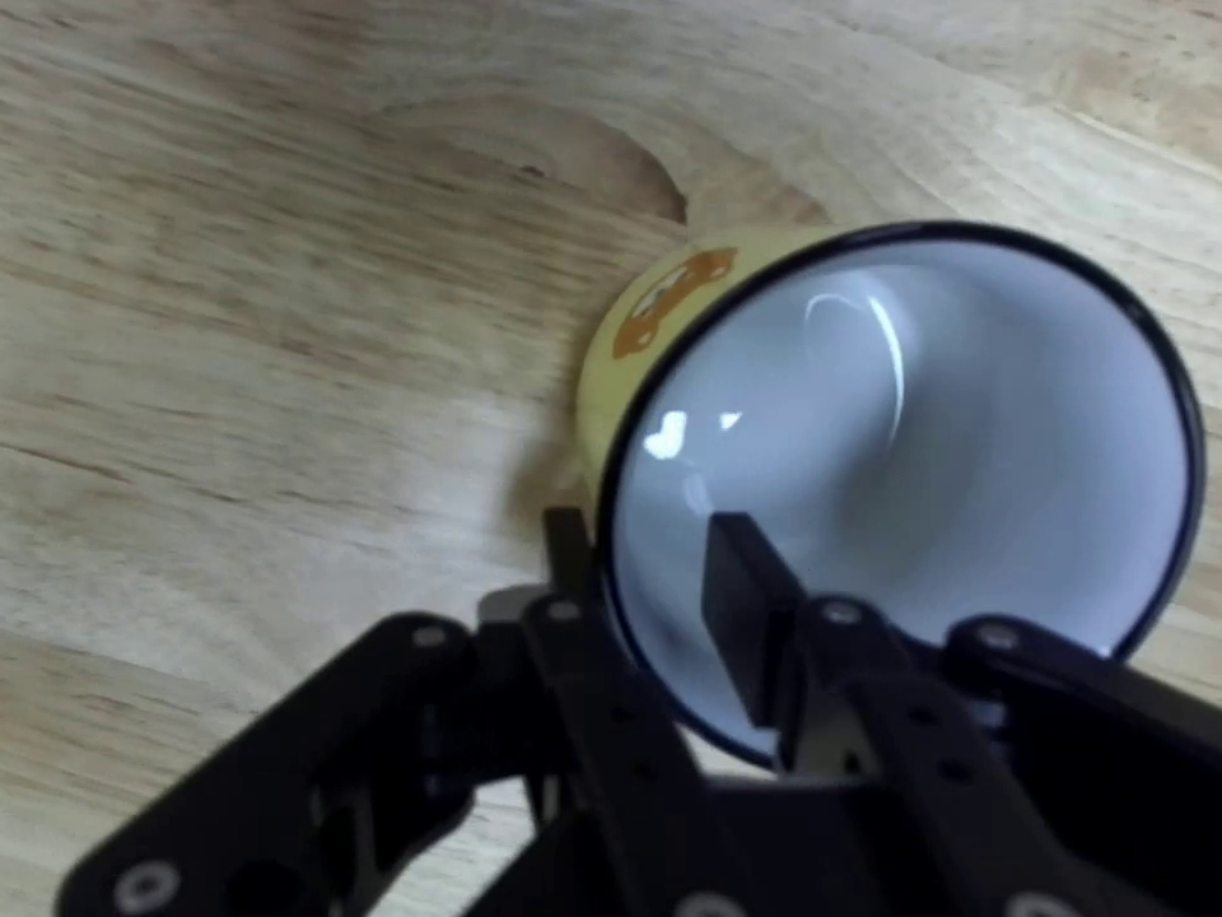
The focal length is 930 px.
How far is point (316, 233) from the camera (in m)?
0.217
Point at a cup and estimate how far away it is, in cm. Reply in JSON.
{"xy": [904, 390], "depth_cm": 21.9}
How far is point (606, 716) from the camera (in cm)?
9.7
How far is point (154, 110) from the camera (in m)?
0.208
